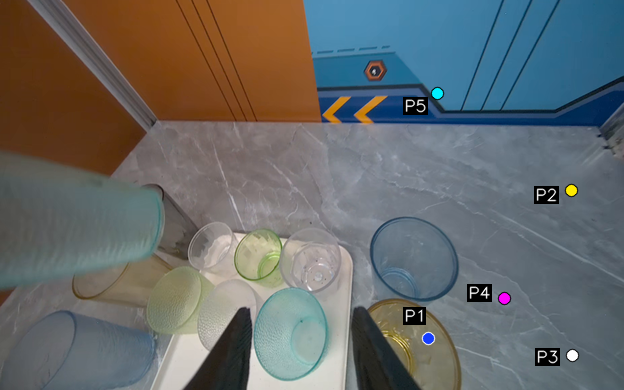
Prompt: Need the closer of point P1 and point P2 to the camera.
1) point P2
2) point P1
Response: 2

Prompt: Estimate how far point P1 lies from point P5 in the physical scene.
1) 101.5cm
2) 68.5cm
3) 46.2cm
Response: 3

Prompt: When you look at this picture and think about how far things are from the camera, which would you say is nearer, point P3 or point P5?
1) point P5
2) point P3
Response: 2

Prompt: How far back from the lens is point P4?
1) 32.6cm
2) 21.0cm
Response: 1

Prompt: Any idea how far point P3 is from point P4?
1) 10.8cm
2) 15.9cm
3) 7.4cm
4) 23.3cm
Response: 3

